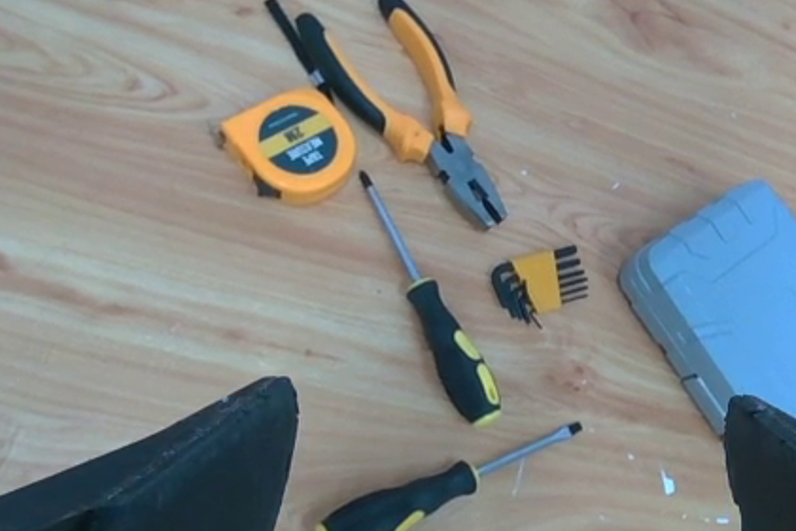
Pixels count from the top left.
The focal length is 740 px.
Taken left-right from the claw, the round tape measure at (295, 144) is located 11.8 cm to the left.
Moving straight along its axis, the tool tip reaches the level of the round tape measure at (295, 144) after 23.4 cm.
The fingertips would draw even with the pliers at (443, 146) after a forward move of 27.2 cm.
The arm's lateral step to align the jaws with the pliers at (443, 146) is 4.5 cm to the left.
